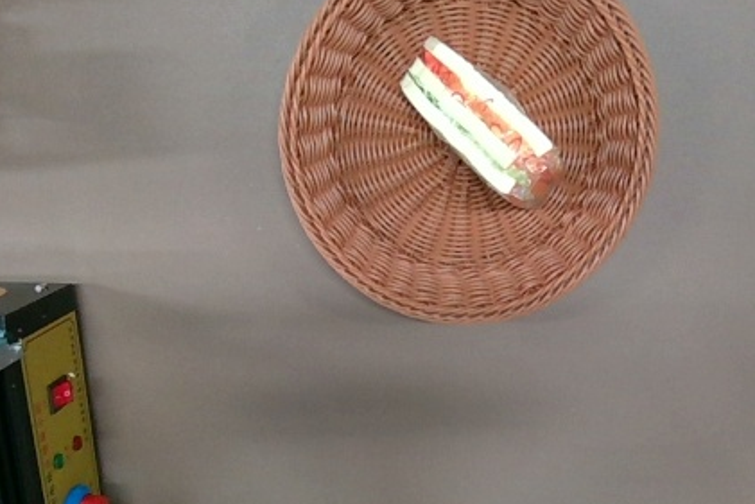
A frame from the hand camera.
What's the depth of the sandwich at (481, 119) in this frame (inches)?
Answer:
19.3 inches
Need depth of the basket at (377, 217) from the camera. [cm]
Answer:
59.7 centimeters
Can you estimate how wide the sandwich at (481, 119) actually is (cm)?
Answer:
5.2 centimeters
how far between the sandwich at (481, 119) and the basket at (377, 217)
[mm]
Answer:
141 millimeters
